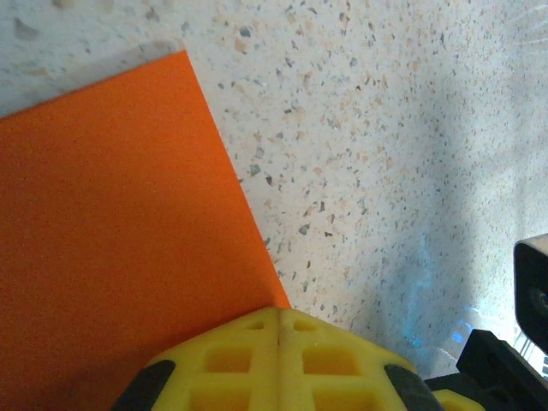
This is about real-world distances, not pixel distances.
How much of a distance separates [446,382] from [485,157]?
14.3 cm

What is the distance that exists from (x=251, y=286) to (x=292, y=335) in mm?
18

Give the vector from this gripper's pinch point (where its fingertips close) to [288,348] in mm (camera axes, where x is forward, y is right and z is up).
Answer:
(-24, 2, 5)

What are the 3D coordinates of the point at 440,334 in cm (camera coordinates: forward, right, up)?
(19.8, 10.0, -7.7)

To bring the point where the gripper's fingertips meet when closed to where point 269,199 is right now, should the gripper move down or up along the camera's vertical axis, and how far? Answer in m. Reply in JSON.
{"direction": "up", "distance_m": 0.036}

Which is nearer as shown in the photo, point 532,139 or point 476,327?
point 476,327

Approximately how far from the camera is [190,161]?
0.070m

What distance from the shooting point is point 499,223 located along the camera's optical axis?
253mm

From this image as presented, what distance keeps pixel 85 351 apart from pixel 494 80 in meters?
0.240

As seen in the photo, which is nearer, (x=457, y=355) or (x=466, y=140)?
(x=466, y=140)

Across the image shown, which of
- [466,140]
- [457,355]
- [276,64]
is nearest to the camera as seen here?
[276,64]

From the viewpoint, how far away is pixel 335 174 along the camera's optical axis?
4.17 inches

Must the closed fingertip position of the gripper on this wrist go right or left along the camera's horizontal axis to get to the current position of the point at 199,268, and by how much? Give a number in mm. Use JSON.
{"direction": "left", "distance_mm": 18}

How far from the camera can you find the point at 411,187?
144mm

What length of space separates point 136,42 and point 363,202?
8.7 cm

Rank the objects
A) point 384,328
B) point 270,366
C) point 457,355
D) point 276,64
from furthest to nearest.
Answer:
point 457,355 > point 384,328 > point 276,64 > point 270,366

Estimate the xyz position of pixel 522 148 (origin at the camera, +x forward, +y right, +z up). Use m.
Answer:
(0.269, 0.203, 0.046)

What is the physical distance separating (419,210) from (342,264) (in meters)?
0.060

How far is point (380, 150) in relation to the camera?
4.82 inches

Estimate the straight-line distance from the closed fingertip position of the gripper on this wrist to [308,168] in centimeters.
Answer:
4.6

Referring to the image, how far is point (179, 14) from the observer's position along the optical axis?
0.214 feet

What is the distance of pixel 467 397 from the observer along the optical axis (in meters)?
0.122

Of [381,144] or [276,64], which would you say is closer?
[276,64]

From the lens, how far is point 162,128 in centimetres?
6.5

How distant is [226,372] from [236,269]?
23 millimetres

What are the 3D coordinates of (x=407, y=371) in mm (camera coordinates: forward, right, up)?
(61, 25, -31)

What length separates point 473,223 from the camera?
0.209 meters
